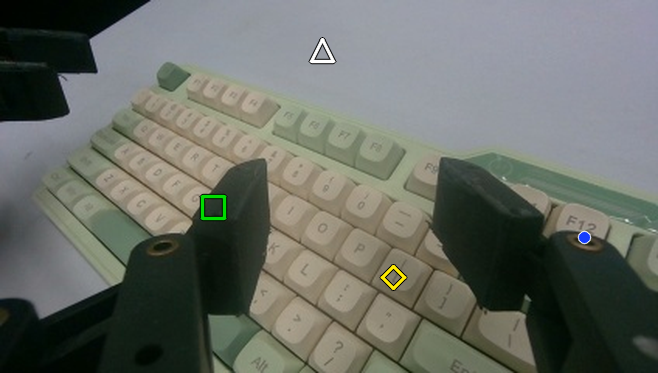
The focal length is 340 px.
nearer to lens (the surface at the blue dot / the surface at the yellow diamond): the surface at the blue dot
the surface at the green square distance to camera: 76mm
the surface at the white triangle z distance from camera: 292mm
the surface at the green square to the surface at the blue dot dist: 79mm
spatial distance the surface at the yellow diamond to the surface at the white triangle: 225mm
